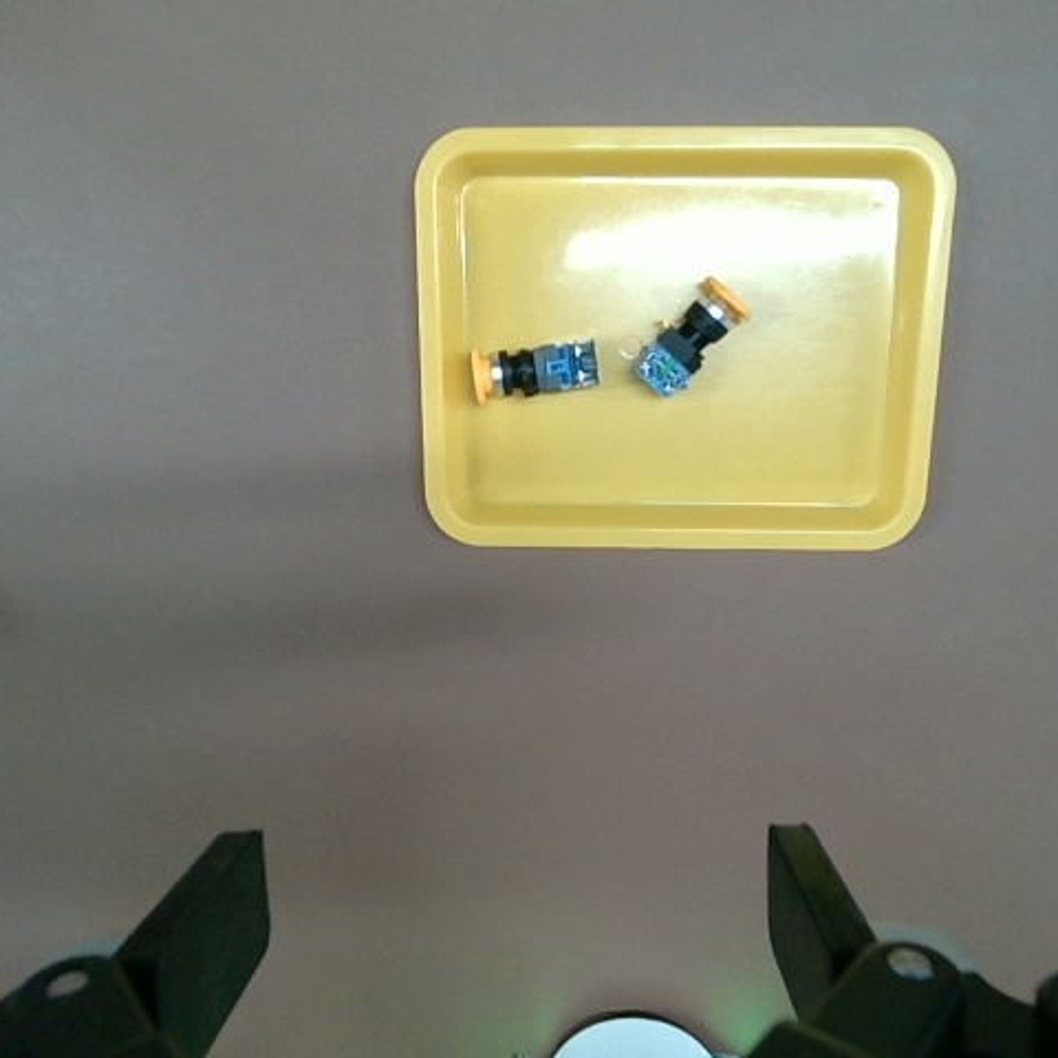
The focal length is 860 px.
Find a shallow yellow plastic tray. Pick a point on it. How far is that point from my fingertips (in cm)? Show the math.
Where the fingertips would meet: at (517, 843), depth ≈ 16.4 cm
Shallow yellow plastic tray: at (556, 232), depth ≈ 55.8 cm
Forward = object depth - fingertip depth = 55.8 - 16.4 = 39.4 cm
Right of the fingertips ≈ -0.1 cm
Down from the fingertips ≈ -25.6 cm
Straight-line distance = √(forward² + right² + down²) = √(39.4² + (-0.1)² + (-25.6)²) = 47.0 cm
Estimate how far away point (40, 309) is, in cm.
58.2
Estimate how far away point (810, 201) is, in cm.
54.7
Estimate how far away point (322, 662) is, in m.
0.633
